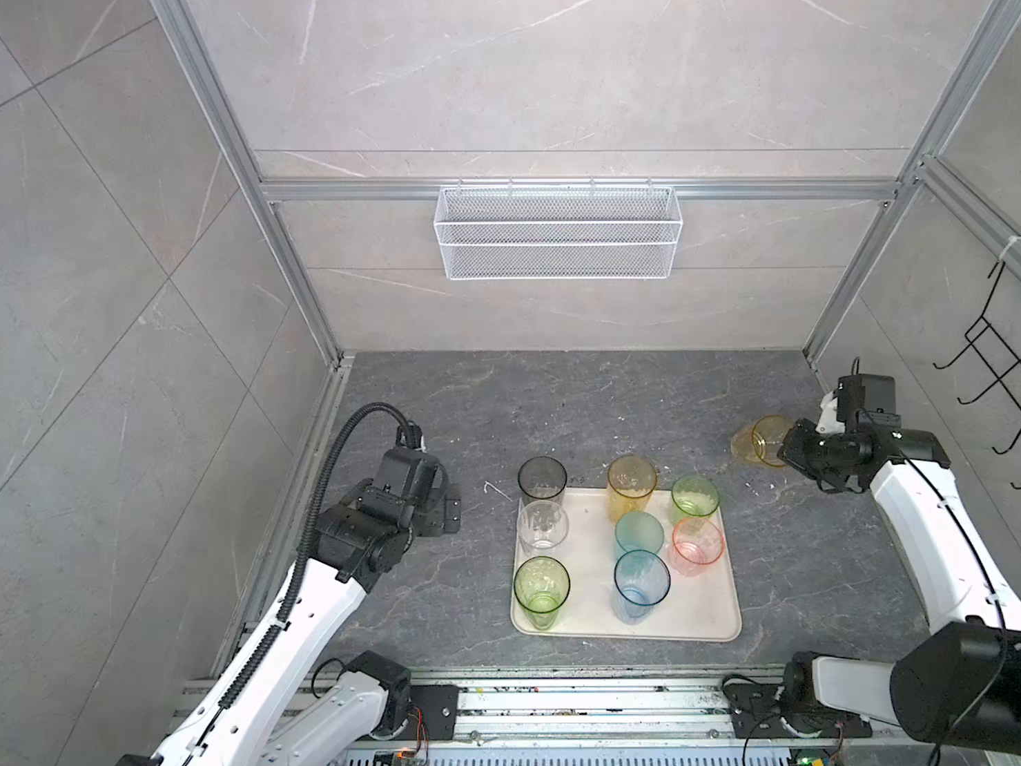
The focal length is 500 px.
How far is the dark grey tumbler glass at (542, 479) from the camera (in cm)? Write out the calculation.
Real span ≈ 8.8 cm
Opposite edges: (516, 479), (567, 479)
Span in pixels = 567 - 516 = 51 px
Depth = focal length · real span / span in pixels = 500 · 8.8 / 51 = 86.3 cm
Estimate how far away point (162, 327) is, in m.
0.728
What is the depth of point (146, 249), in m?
0.703
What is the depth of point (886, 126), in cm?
87.5
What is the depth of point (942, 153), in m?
0.877
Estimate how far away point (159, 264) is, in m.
0.726
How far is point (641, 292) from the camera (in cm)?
114.1
